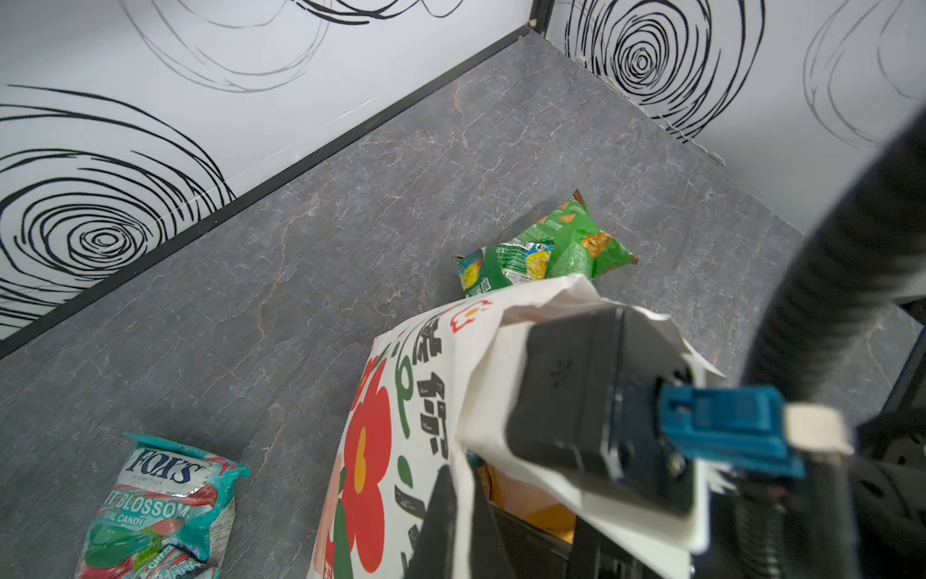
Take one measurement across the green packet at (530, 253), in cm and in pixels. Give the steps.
Actual size ≈ 17.3 cm
Edge pixels: (460, 278), (600, 229)
Size in the image = √((600 − 460)² + (278 − 229)²) = 148 px
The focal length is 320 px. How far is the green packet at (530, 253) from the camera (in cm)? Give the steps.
Distance = focal length × actual size / size in the image = 320 × 17.3 / 148 = 37.4 cm
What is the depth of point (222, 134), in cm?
40.4
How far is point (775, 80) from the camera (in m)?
0.441
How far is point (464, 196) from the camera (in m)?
0.460
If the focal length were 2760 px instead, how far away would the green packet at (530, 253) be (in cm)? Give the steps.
Distance = focal length × actual size / size in the image = 2760 × 17.3 / 148 = 322.6 cm
